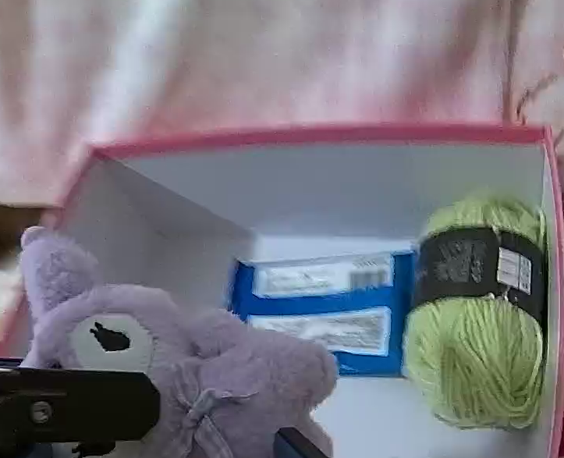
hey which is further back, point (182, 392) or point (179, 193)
point (179, 193)
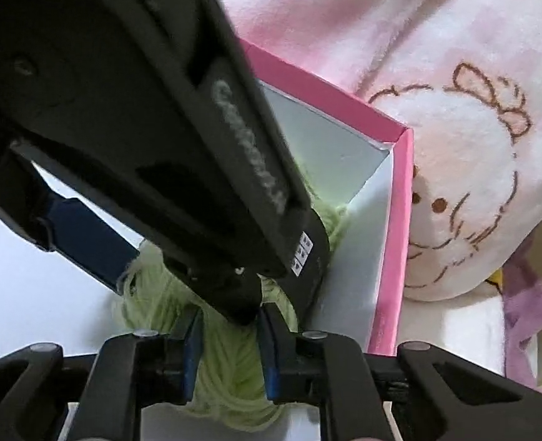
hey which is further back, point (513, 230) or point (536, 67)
point (513, 230)
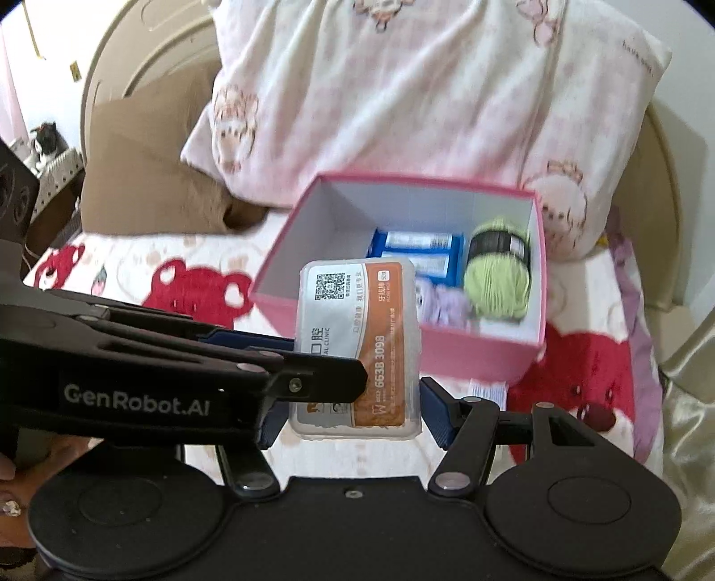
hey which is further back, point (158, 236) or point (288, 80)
point (158, 236)
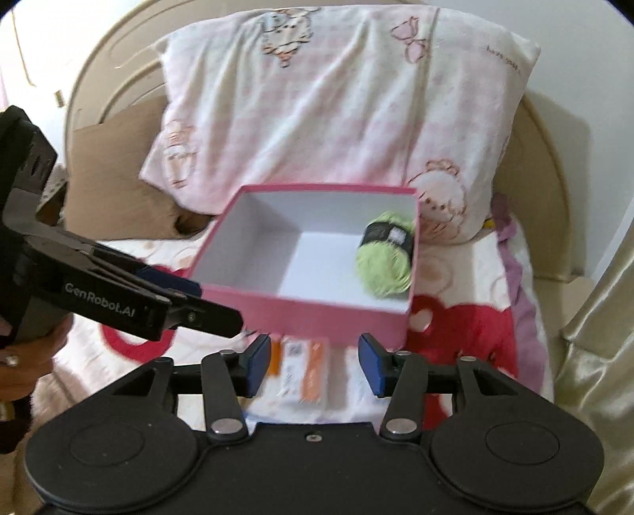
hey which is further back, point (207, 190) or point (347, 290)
point (207, 190)
